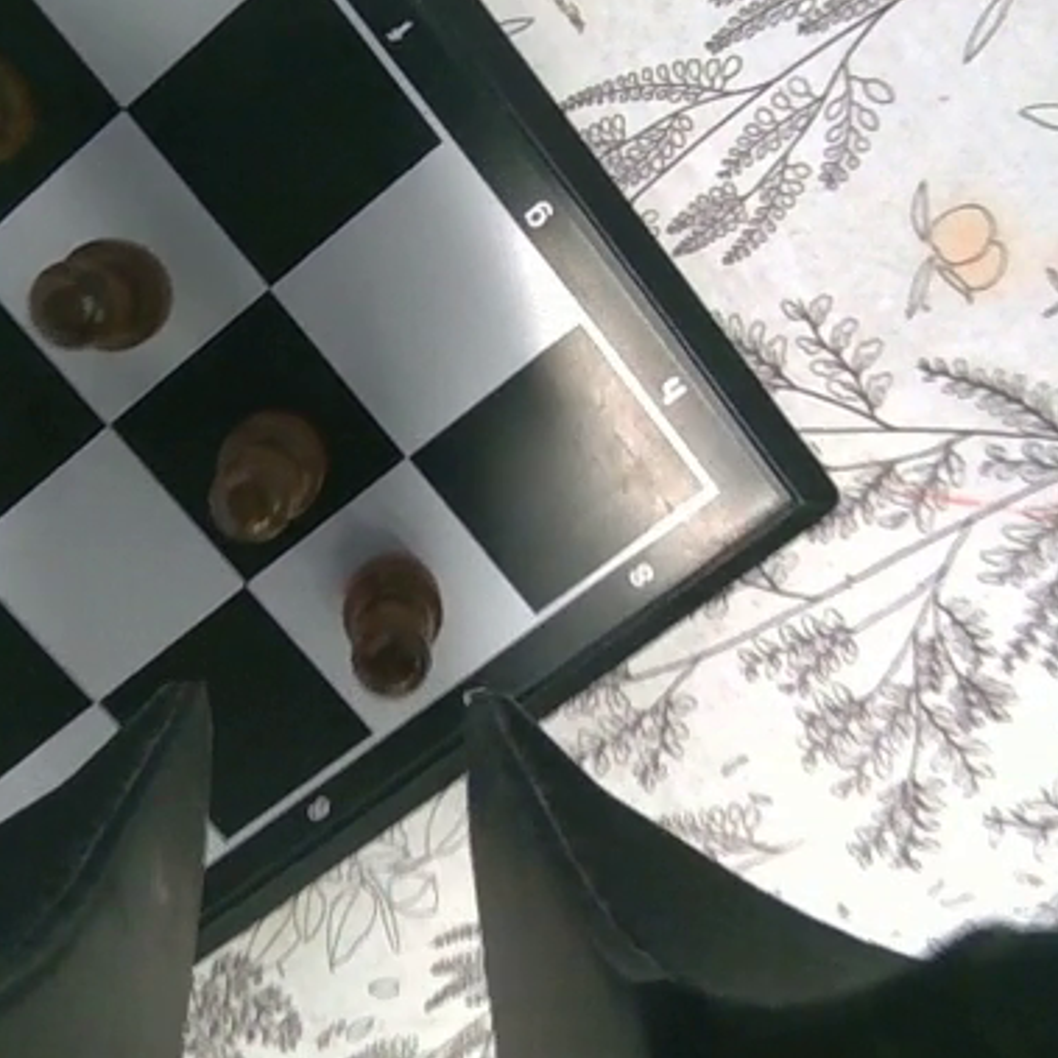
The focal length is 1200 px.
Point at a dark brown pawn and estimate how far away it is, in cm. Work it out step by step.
Pixel: (392, 593)
Edges: (344, 625), (439, 625)
Apparent size = 439 - 344 = 95 px
Actual size ~ 1.3 cm
Depth = focal length * actual size / apparent size = 1200 * 1.3 / 95 = 16.4 cm
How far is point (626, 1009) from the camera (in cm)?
6.2
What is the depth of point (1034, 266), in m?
0.182
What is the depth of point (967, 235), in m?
0.181
